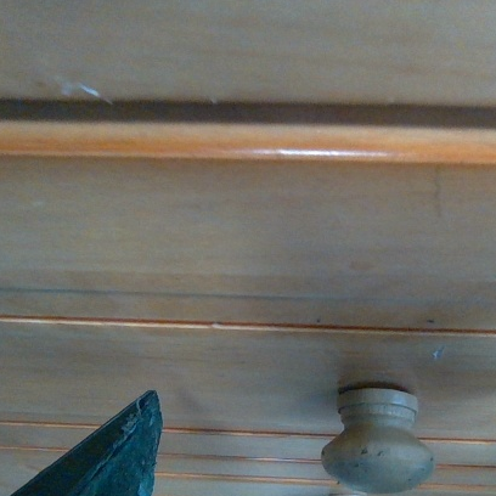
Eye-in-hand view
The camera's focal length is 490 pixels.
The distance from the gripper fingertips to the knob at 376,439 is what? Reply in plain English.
The gap between the jaw tips and the knob at 376,439 is about 0.9 centimeters.
